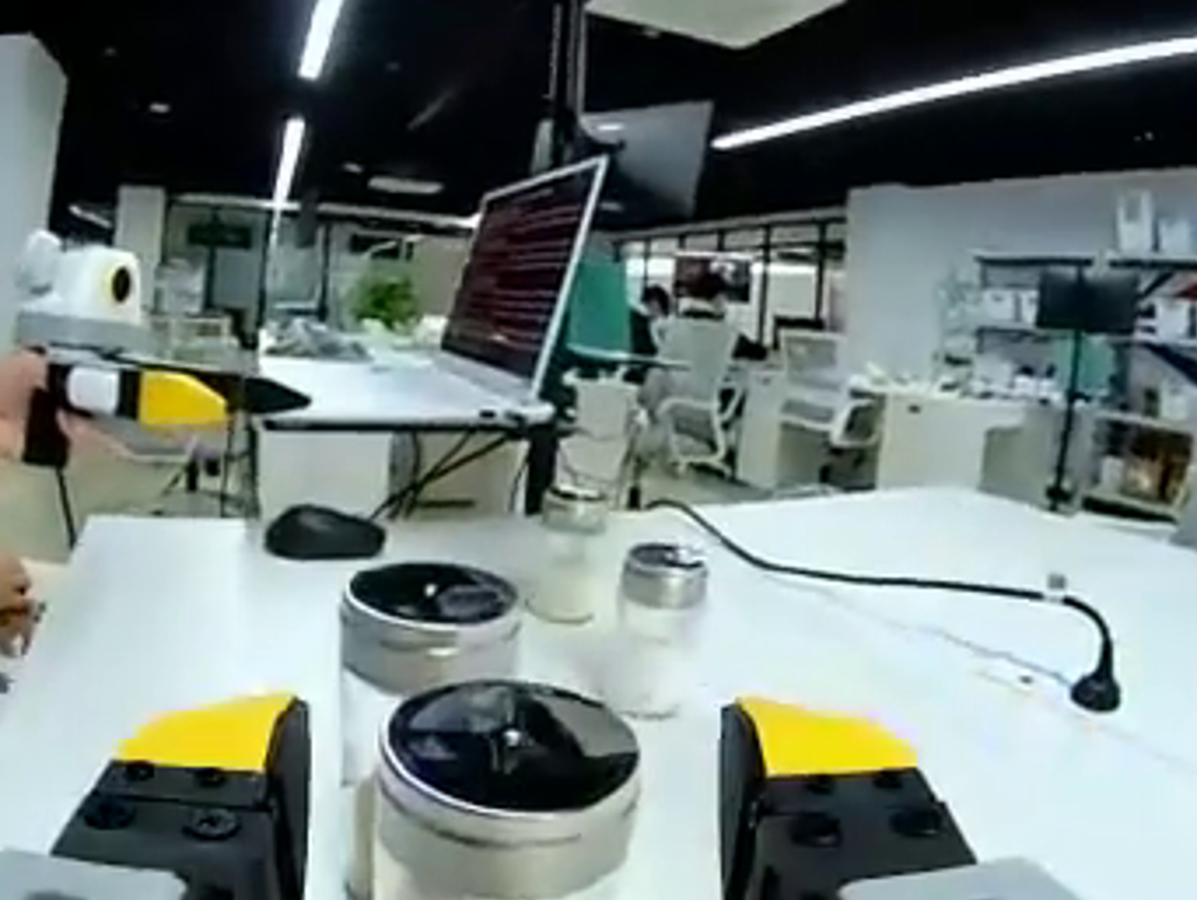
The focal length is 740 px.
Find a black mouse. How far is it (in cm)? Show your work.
Location: (302, 534)
Edge pixels: (267, 532), (383, 532)
Span in pixels = 383 - 267 = 116 px
True span: about 9.6 cm
Depth = focal length * true span / span in pixels = 740 * 9.6 / 116 = 61.2 cm
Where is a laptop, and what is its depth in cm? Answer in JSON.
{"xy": [512, 295], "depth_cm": 79.4}
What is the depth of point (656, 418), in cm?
282.4
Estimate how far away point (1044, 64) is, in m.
2.721
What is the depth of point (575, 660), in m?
0.434
